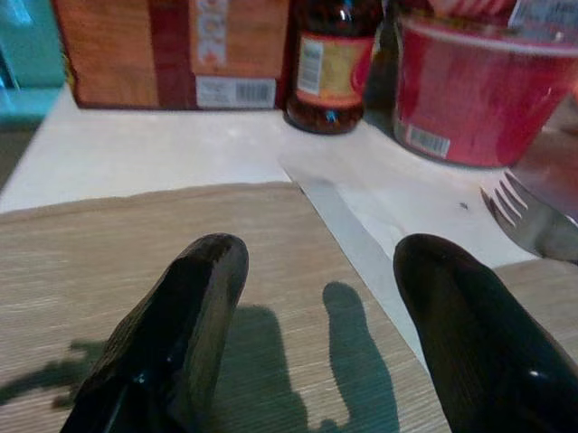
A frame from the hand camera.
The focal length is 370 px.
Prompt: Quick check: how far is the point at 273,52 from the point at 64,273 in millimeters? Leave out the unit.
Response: 219

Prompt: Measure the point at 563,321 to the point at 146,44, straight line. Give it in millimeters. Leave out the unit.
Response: 304

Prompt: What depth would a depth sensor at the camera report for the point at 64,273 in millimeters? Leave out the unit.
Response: 156

